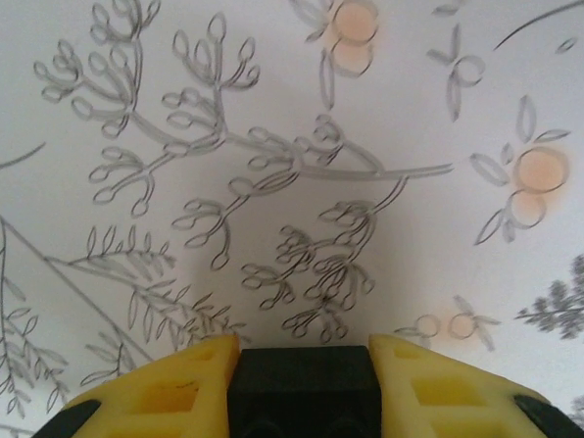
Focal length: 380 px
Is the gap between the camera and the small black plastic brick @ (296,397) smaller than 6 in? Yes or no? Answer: Yes
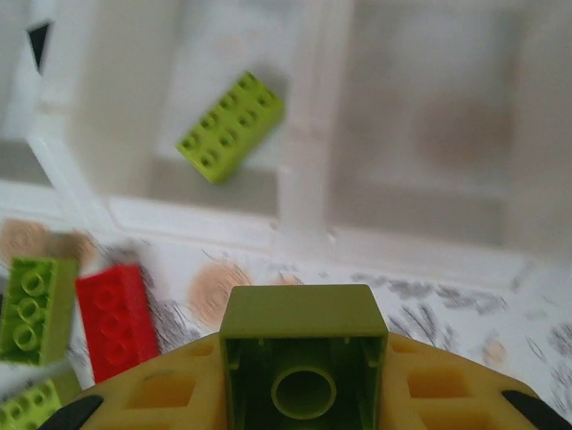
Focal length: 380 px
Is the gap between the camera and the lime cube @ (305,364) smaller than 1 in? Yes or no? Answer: No
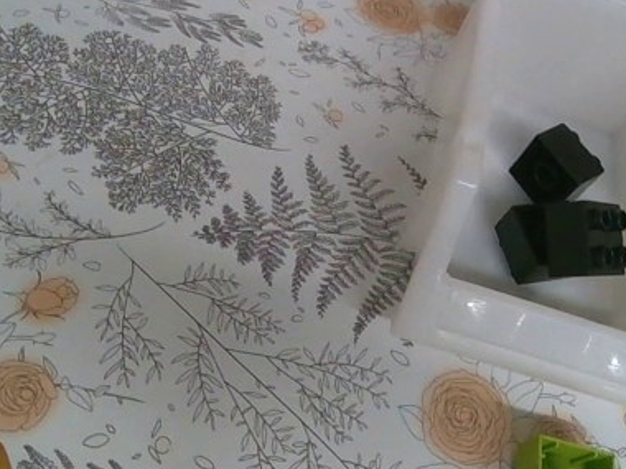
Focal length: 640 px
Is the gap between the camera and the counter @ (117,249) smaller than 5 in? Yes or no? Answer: No
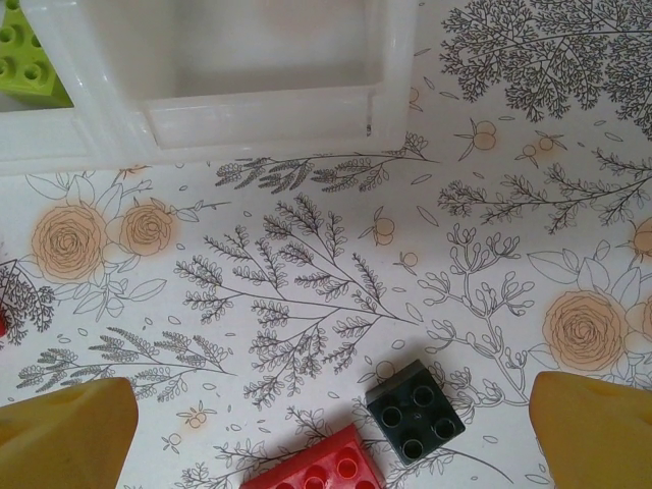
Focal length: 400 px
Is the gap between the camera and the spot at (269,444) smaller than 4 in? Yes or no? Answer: No
